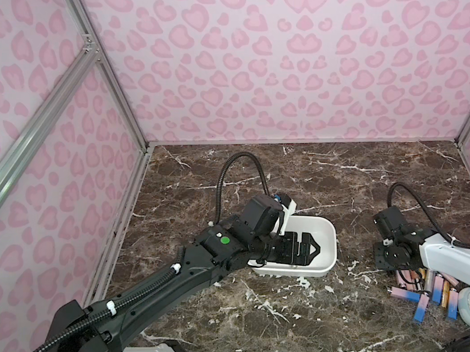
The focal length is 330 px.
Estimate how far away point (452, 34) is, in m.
0.97
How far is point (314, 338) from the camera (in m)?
0.81
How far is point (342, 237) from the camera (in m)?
0.99
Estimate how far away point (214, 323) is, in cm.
83.8
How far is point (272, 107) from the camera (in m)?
1.17
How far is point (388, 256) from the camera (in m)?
0.79
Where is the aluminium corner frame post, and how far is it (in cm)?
(93, 38), 93.2 cm
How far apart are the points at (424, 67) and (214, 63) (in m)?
0.66
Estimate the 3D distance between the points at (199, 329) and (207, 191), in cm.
43.1
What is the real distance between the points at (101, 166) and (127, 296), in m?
0.70
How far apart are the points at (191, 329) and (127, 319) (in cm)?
44.3
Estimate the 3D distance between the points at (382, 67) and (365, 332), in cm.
76.7
